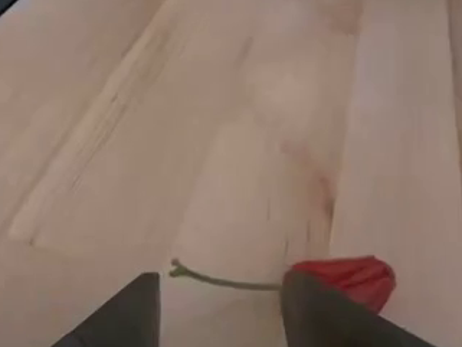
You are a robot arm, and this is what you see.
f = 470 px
Measured from the fingertips, the thin green stem is 0.03 meters away.
